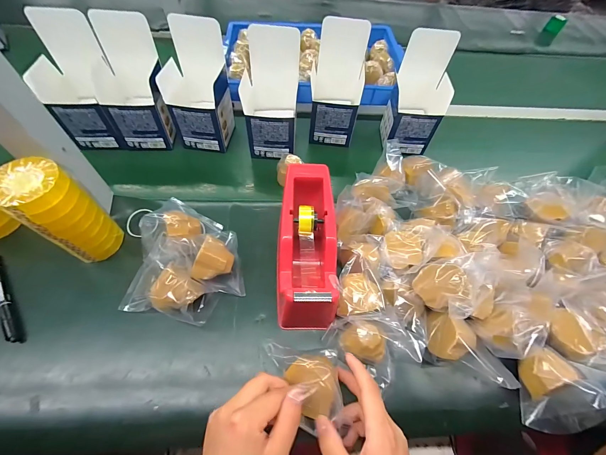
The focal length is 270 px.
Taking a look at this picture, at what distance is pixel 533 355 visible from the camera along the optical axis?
311 millimetres

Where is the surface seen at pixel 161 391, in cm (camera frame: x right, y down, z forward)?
(-15.6, 18.0, 30.1)

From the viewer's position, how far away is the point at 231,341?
1.110 feet

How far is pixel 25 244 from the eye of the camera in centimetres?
37.3

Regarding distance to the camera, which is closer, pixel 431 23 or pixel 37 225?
pixel 37 225

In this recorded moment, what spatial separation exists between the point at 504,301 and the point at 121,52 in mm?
648

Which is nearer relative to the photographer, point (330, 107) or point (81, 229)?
point (81, 229)

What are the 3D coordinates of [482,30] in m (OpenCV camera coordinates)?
(0.512, -0.562, 0.782)

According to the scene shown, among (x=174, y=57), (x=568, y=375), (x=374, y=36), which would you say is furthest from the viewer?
(x=374, y=36)

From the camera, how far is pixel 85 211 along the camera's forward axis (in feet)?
1.053

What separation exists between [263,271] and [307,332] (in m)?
0.104

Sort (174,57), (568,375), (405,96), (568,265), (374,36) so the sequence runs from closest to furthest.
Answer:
(568,375), (568,265), (174,57), (405,96), (374,36)

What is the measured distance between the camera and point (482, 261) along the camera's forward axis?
0.356 m

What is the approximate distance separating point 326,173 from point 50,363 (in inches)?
15.42

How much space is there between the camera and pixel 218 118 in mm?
454

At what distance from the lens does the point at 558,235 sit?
0.408m

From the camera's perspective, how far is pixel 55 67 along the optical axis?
424mm

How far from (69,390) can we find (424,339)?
390 millimetres

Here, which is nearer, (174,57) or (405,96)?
(174,57)

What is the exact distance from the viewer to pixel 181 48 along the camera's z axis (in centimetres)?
43.2

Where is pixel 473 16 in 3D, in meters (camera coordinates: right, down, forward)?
(0.506, -0.627, 0.815)

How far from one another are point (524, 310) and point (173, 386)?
0.409 m

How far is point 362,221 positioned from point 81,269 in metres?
0.390
